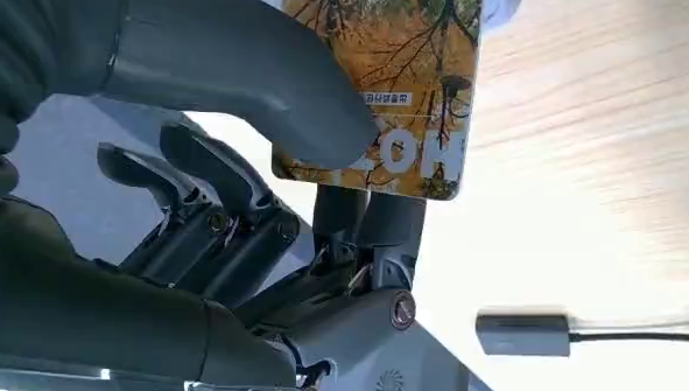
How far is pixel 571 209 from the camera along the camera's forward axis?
0.918 feet

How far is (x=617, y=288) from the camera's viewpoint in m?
0.337

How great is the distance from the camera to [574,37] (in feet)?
0.636

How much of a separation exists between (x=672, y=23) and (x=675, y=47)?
0.011 m

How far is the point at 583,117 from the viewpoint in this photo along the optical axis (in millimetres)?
225

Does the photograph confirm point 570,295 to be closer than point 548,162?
No

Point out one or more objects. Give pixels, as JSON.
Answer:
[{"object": "autumn-forest card", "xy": [391, 44]}]

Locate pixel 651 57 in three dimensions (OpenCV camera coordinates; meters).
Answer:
(0.122, -0.055, 0.194)

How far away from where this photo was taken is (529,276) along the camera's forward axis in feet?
1.130

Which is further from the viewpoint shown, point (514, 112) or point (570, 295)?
point (570, 295)

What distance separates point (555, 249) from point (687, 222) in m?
0.074

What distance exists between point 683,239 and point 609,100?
124 millimetres

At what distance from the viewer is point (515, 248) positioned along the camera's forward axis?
0.320 m

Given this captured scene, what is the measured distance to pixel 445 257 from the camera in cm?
34.7

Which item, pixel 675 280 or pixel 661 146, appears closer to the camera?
pixel 661 146

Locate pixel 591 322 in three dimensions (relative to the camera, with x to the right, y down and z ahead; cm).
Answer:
(19.2, 9.9, 38.1)

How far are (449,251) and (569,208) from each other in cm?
8.7

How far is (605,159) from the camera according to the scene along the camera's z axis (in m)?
0.243
